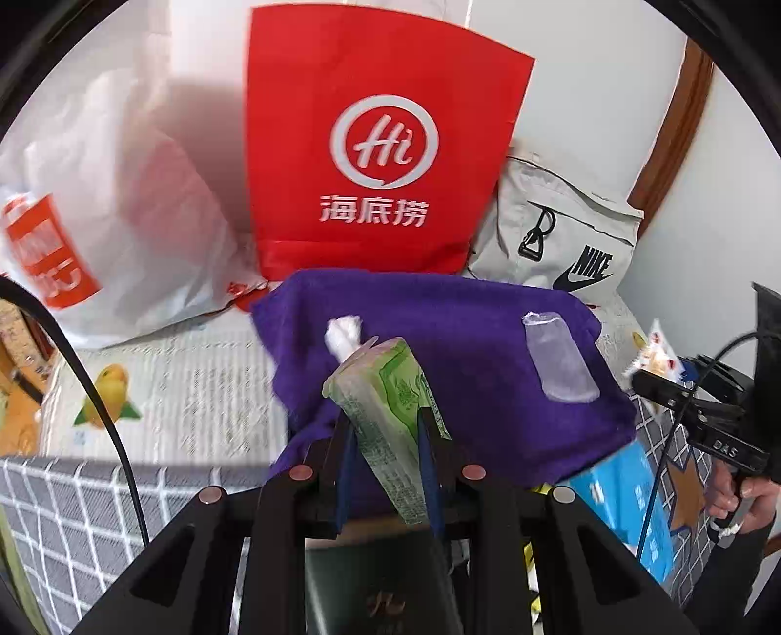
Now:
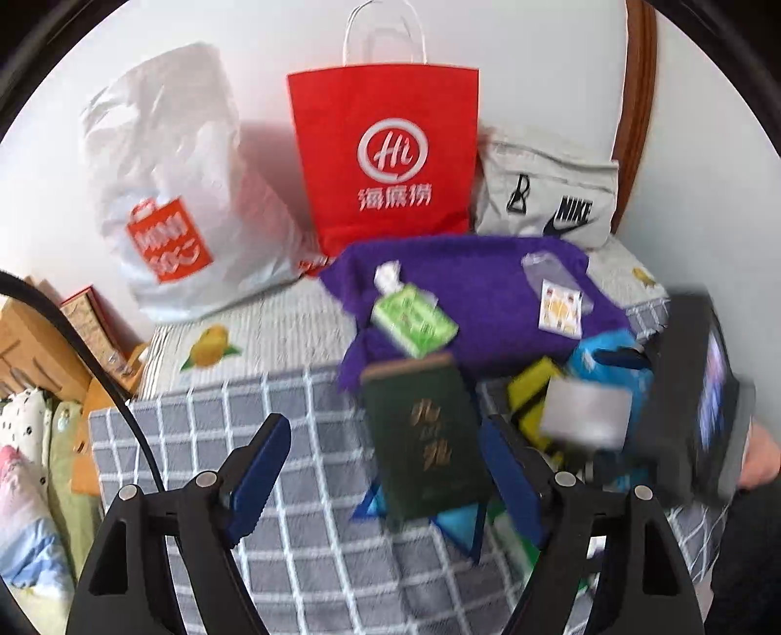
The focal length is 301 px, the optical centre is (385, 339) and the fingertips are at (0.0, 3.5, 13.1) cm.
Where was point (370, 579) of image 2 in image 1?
out of view
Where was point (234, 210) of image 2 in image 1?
[122, 216]
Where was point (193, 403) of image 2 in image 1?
[82, 489]
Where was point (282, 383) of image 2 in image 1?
[184, 487]
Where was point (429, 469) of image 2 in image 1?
out of view
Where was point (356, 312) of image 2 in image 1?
[292, 393]
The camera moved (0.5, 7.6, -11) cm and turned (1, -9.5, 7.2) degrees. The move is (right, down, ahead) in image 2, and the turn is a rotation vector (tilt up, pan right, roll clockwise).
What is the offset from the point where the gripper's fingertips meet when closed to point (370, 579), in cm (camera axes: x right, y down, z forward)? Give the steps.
Same point in image 1: out of view, so can't triangulate
Estimated depth ≈ 17.5 cm
Right of the camera ≈ -1.1 cm
Down from the camera ≈ 18.3 cm
From the fingertips = (right, down, depth) − fingertips = (-1.1, 18.3, 17.5) − (0.0, 3.5, 13.1) = (-1.1, 14.8, 4.4) cm
Would the fingertips close on that exact spot? no
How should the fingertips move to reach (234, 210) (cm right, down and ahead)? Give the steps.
Same point in image 1: (122, 216)
Lens distortion: too large to triangulate
Estimated depth ≈ 25.6 cm
Right of the camera ≈ -15.3 cm
Down from the camera ≈ -13.1 cm
From the fingertips = (right, down, depth) − fingertips = (-15.3, -13.1, 25.6) − (0.0, 3.5, 13.1) = (-15.3, -16.6, 12.5) cm
Would the fingertips close on that exact spot? no
